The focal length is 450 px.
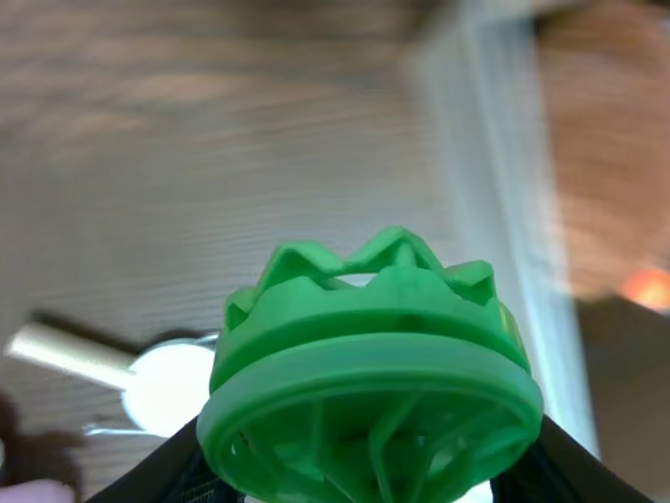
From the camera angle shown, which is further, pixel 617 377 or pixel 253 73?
pixel 617 377

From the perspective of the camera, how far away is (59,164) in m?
0.212

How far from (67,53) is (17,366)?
0.496ft

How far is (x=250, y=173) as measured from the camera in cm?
21.6

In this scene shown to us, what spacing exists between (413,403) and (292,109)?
17.4cm

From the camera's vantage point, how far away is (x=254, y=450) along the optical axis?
2.68 inches

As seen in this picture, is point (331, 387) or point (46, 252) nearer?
point (331, 387)

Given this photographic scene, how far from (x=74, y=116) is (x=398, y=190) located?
15.0 centimetres

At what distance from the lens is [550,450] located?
64 millimetres

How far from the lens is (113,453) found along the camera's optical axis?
244 millimetres

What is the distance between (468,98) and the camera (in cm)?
18.6

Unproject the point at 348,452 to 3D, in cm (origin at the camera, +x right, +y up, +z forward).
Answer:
(0.2, -3.1, 6.9)

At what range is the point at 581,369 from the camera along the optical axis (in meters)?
0.241

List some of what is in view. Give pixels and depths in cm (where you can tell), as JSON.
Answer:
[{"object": "plush", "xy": [626, 154]}, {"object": "box wall", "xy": [500, 182]}, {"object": "green ribbed plastic toy", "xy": [374, 366], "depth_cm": 5.8}]

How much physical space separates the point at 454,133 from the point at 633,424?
19.8 centimetres

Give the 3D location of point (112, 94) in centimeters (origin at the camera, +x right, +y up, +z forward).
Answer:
(-9.8, 7.0, 20.6)

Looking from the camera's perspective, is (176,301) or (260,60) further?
(176,301)

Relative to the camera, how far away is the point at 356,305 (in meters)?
0.063
